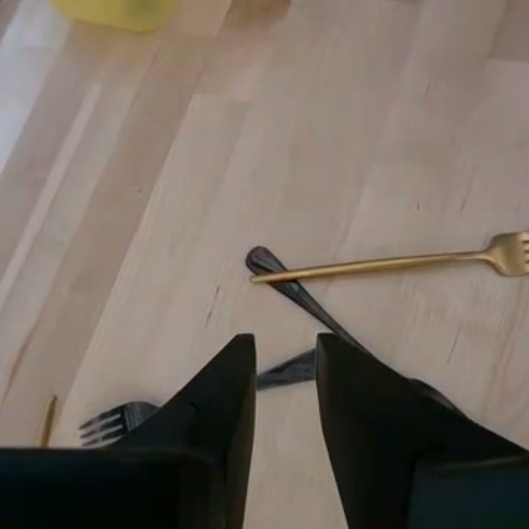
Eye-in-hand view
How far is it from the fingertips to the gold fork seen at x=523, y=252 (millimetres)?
210
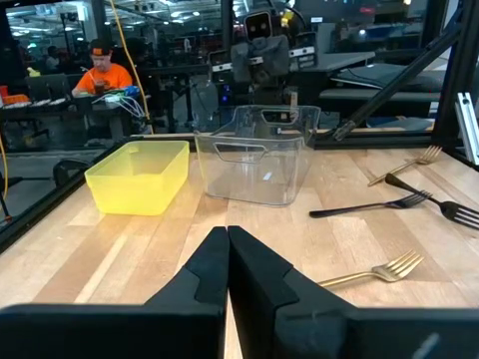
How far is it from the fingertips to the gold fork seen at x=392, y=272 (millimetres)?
308
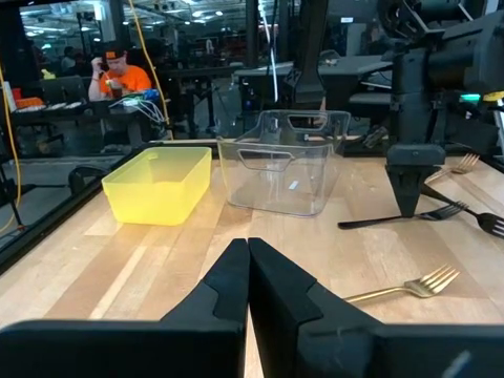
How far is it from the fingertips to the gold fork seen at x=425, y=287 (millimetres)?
308
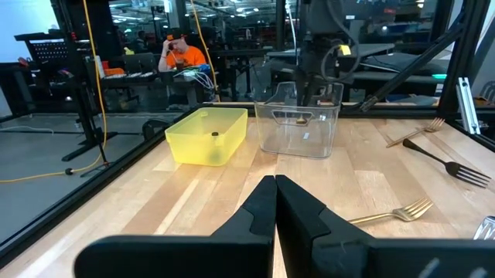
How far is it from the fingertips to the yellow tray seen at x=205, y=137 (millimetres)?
371
